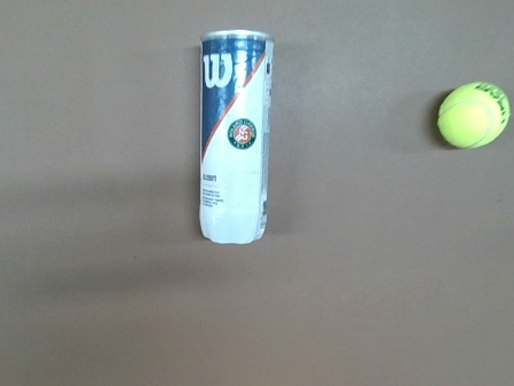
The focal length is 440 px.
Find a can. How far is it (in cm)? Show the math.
Pixel: (236, 55)
Edges: (233, 243), (237, 30)
Size in pixels = √((237 - 233)² + (243 - 30)²) = 213 px
Physical size ≈ 20.9 cm
Distance from the camera = focal length · physical size / size in pixels = 440 · 20.9 / 213 = 43.2 cm
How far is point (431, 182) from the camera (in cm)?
52.3
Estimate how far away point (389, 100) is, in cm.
49.6
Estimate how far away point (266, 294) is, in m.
0.565
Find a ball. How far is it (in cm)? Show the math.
Pixel: (474, 112)
Edges: (460, 87), (487, 142)
Size in pixels = √((487 - 460)² + (142 - 87)²) = 61 px
Physical size ≈ 6.5 cm
Distance from the camera = focal length · physical size / size in pixels = 440 · 6.5 / 61 = 46.9 cm
